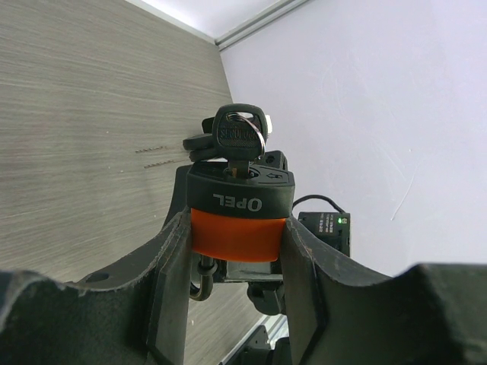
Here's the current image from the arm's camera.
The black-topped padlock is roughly 44 millimetres across.
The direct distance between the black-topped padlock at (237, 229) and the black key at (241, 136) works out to 39 millimetres.
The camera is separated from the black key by 121 millimetres.
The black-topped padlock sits 126 millimetres from the camera.
